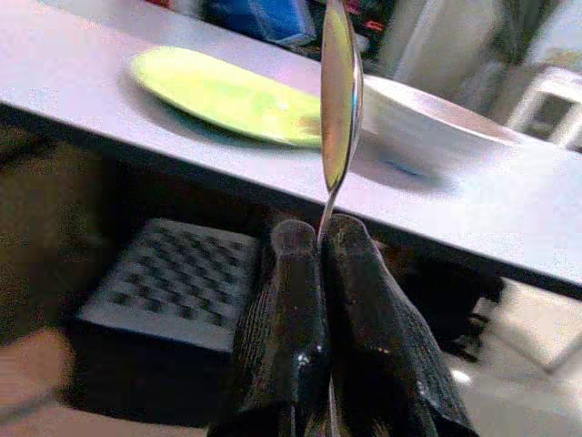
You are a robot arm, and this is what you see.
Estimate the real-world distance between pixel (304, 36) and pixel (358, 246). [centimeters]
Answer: 102.3 cm
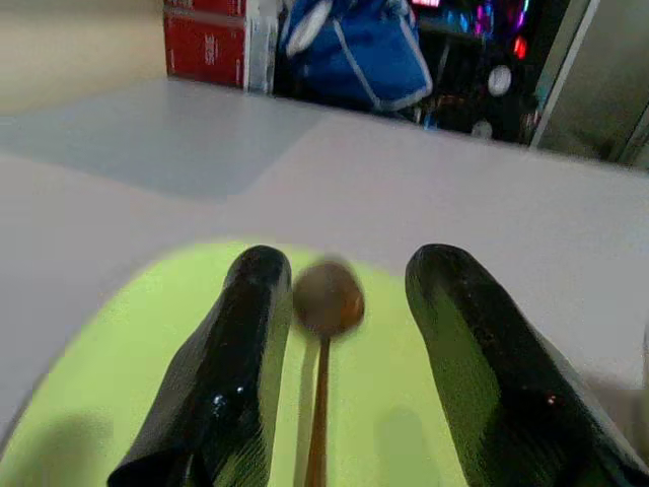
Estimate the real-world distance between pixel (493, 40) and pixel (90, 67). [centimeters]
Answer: 78.8 cm
